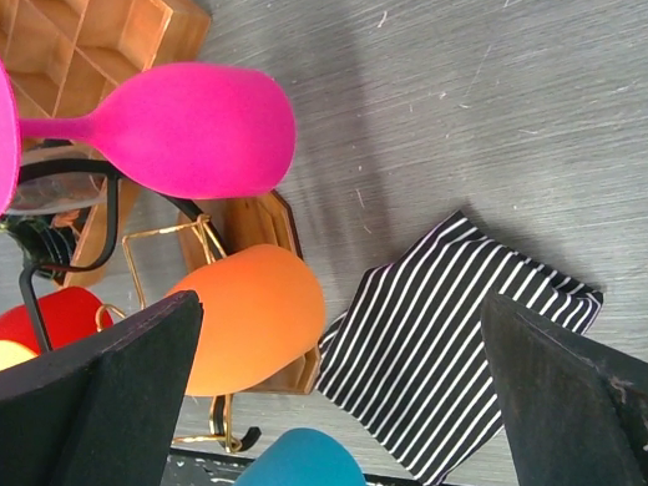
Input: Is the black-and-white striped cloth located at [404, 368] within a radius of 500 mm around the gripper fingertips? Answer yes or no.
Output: yes
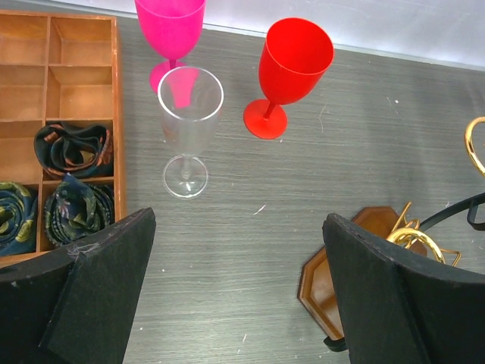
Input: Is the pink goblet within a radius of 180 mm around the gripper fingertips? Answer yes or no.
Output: no
